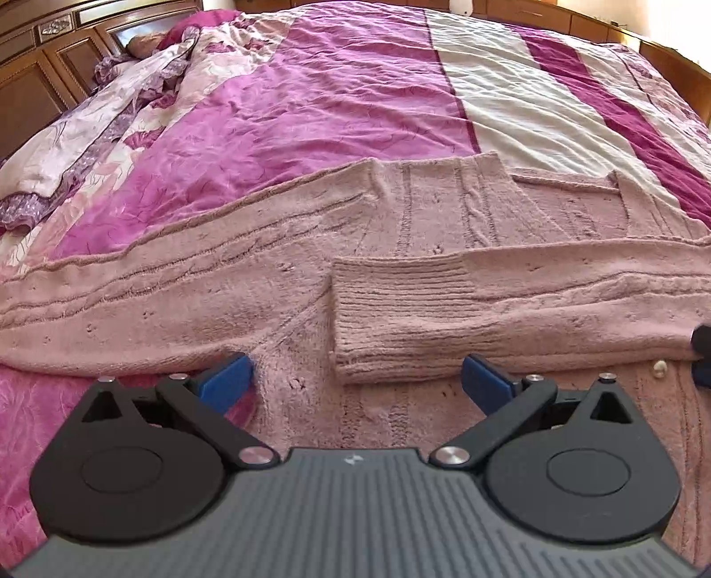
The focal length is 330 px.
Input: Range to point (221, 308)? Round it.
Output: 0.18 m
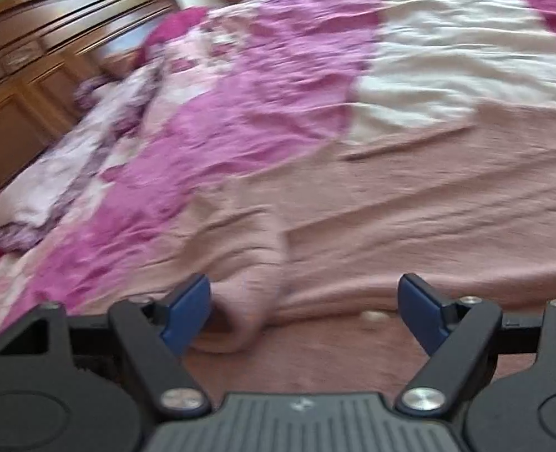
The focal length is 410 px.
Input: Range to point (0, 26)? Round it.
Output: 1.14 m
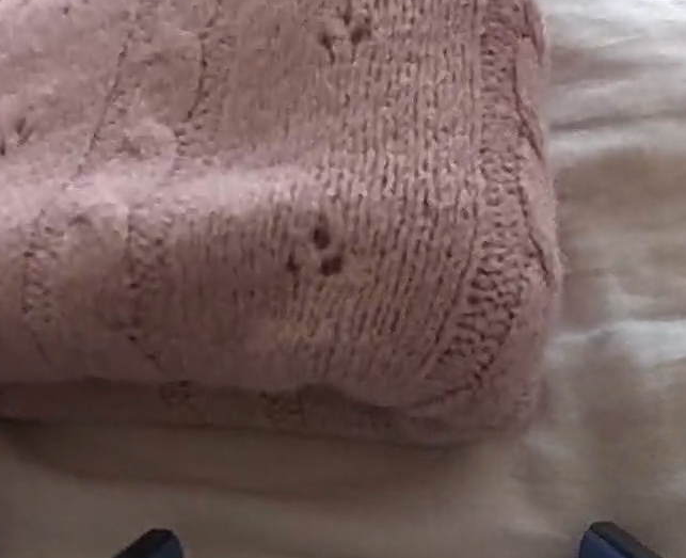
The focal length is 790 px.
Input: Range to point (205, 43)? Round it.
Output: 0.16 m
